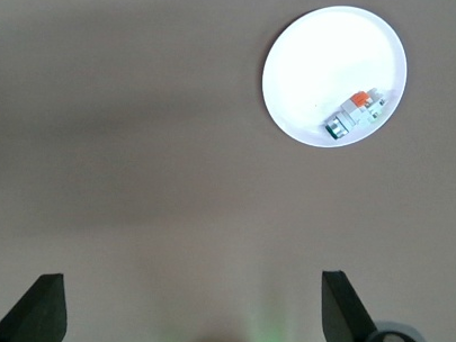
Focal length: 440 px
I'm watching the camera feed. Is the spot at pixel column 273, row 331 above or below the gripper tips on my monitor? Below
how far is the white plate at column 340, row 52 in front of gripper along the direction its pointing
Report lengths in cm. Approximately 40.4 centimeters
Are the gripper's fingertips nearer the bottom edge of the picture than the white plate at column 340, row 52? Yes
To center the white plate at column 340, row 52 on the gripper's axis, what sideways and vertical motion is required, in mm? 166 millimeters right, 103 millimeters up
